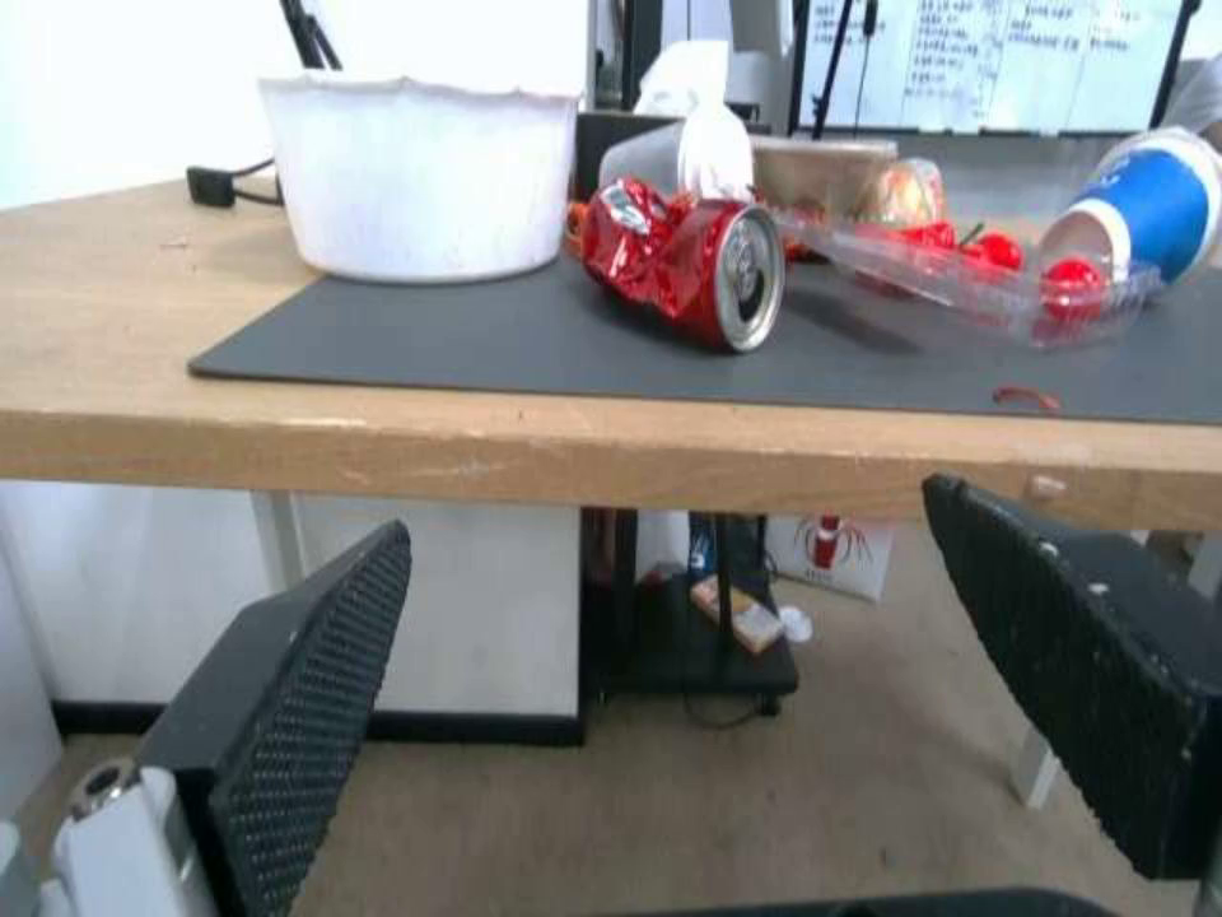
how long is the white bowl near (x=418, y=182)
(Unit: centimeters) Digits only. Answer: 17.8
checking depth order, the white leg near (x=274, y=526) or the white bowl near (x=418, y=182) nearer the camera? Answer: white bowl
